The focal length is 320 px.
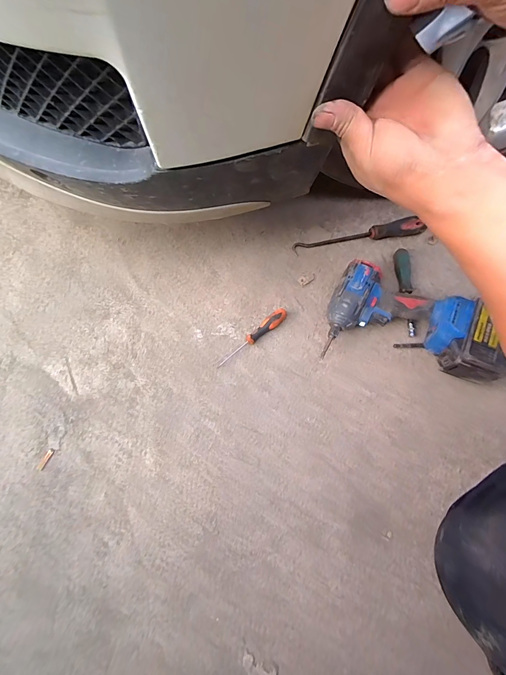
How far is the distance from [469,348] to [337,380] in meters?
0.201

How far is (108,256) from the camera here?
1.984ft

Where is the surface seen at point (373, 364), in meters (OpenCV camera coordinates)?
(0.212, 0.047, 0.555)

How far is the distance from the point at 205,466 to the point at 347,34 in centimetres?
52.5

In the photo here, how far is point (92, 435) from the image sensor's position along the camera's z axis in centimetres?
51.3

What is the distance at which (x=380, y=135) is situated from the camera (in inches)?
9.93

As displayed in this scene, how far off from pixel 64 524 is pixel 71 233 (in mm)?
505

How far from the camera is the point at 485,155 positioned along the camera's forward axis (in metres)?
0.237

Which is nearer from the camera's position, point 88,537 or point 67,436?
point 88,537

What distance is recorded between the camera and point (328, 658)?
0.422 metres

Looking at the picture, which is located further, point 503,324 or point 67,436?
point 67,436

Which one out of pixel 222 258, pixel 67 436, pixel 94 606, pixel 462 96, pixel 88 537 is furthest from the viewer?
pixel 222 258

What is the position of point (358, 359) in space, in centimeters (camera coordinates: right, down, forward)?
(18.7, 3.9, 56.0)

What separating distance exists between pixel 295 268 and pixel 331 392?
9.65 inches

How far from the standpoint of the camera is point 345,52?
227 mm

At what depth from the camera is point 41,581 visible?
423 millimetres

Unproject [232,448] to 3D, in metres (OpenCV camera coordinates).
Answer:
(-0.034, 0.182, 0.520)

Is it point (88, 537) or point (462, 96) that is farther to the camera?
point (88, 537)

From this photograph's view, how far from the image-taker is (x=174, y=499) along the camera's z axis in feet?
1.602

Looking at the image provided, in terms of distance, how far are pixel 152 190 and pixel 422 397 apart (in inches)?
20.28

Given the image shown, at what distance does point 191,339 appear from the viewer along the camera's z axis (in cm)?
57.0

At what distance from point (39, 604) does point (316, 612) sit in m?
0.364

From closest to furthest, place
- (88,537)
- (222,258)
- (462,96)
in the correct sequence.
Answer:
(462,96) → (88,537) → (222,258)
